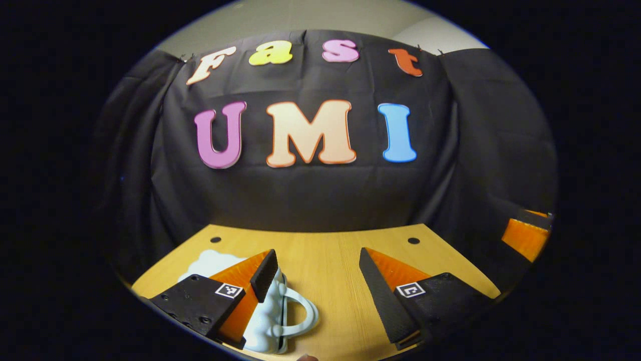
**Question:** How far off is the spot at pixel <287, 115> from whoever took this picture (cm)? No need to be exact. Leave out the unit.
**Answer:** 58

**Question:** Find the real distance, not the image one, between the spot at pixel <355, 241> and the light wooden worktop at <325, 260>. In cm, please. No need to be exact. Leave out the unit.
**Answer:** 16

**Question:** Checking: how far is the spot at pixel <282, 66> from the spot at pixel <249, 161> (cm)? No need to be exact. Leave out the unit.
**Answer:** 53

